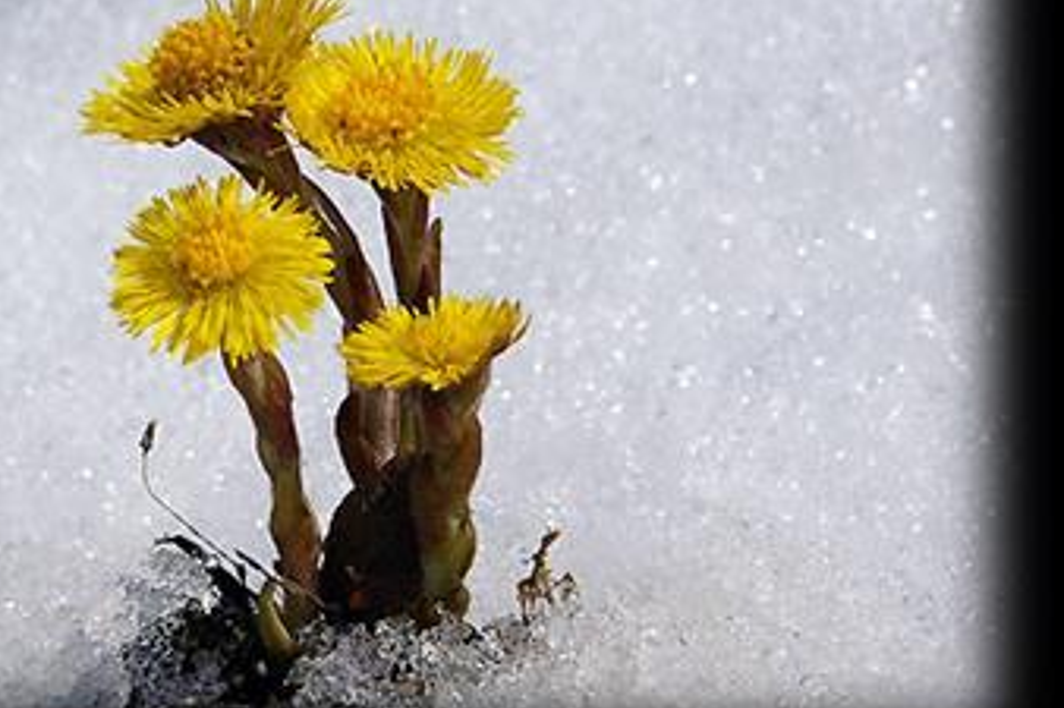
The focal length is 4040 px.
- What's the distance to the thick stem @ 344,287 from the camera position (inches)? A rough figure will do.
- 19 inches
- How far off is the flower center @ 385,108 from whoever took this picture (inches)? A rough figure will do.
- 18 inches
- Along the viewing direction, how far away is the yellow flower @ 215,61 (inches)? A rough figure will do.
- 18 inches
